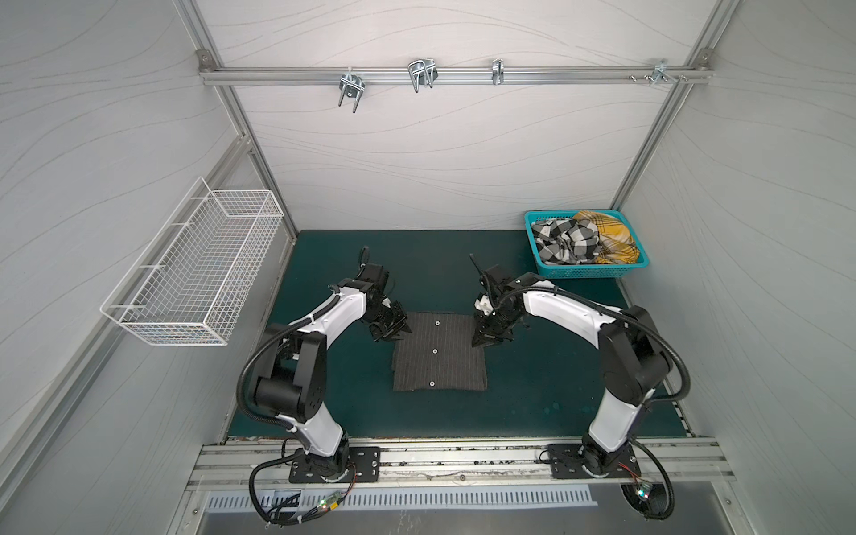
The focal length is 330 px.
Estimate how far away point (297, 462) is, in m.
0.750
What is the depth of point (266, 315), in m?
1.064
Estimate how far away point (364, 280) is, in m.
0.763
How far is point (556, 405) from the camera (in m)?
0.840
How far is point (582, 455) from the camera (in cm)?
75.6
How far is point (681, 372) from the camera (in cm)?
43.9
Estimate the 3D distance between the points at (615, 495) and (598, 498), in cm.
3.7
